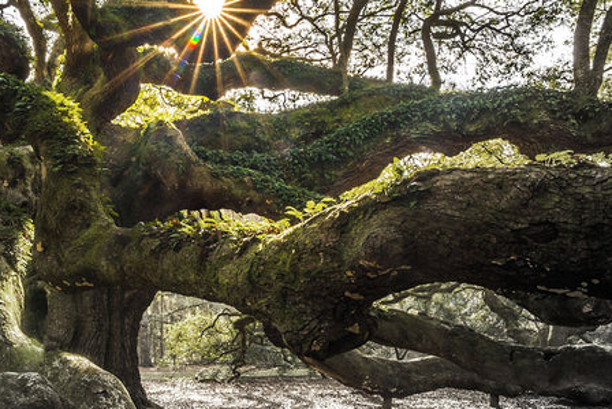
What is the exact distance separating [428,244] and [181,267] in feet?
6.18

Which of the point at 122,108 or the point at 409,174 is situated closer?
the point at 409,174

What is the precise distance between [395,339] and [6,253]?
409 centimetres

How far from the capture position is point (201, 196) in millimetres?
7032

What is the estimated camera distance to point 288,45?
1102 cm

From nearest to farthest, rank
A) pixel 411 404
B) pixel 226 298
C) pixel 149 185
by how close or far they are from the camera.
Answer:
pixel 226 298 → pixel 149 185 → pixel 411 404

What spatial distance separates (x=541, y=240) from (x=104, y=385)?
2295mm

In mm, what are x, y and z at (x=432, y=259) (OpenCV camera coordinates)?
(588, 260, 3223)

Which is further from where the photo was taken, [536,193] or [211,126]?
[211,126]

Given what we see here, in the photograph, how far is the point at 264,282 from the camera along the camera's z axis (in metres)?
3.61

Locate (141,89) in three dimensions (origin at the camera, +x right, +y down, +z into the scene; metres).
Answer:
(-2.72, -1.89, 8.82)

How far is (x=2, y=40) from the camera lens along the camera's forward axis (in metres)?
6.69

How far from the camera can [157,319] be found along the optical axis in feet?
95.6

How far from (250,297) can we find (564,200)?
1.78 metres

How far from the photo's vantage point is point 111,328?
25.9 feet

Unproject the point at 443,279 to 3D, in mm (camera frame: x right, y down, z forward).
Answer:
(676, 385, 3427)

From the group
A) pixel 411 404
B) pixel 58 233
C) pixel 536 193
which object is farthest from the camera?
pixel 411 404

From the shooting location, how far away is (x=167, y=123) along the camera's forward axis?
6827 mm

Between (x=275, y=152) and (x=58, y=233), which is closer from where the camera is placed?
(x=58, y=233)

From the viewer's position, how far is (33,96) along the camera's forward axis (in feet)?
18.9

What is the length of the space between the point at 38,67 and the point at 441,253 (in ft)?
30.8

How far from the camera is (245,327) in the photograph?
8.93 metres

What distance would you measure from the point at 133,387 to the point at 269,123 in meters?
4.37
